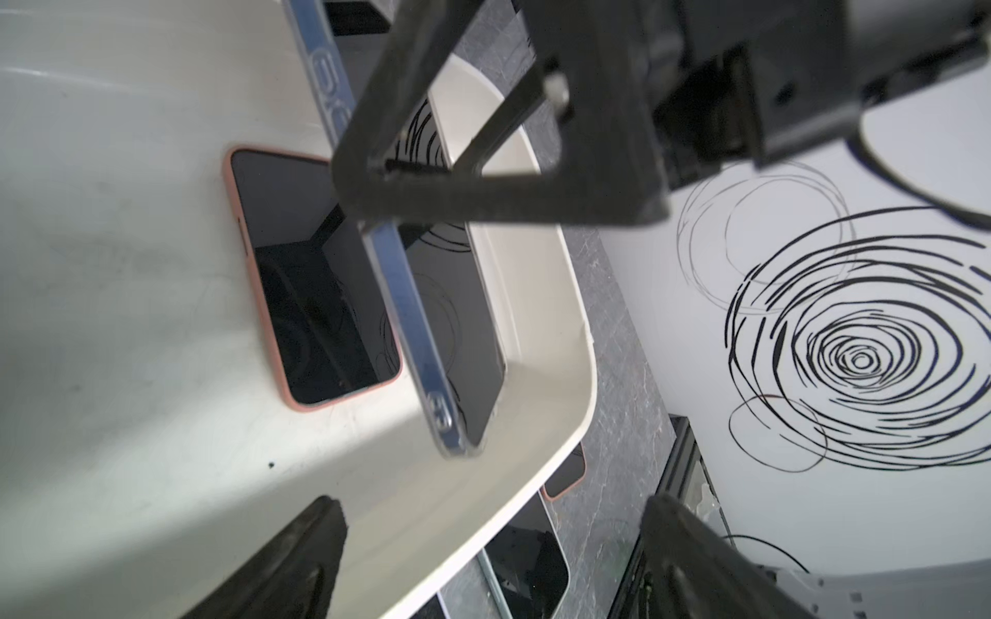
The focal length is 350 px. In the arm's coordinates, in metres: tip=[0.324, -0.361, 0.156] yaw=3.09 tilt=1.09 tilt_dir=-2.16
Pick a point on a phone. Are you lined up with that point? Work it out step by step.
Phone: at (524, 553)
Spot straight below the gripper: (310, 488)
Offset right in the image ≈ 0.170 m
Offset up in the image ≈ -0.049 m
Image right, in the arm's axes = (cos(yaw), sin(yaw)) = (cos(3.09), sin(3.09)) = (-0.999, 0.052)
Image up, in the arm's axes = (-sin(yaw), cos(yaw)) = (-0.052, -0.999)
Move = offset right × image right + offset up × image up = 0.170 × (-0.999, 0.052) + (-0.049) × (-0.052, -0.999) = (-0.167, 0.058) m
Target = tip + move = (0.324, -0.361) + (-0.167, 0.058) = (0.157, -0.303) m
Length of the move = √((-0.167)² + 0.058²) = 0.177 m
Lined up (within 0.02 m)? 0.177 ≥ 0.02, so no
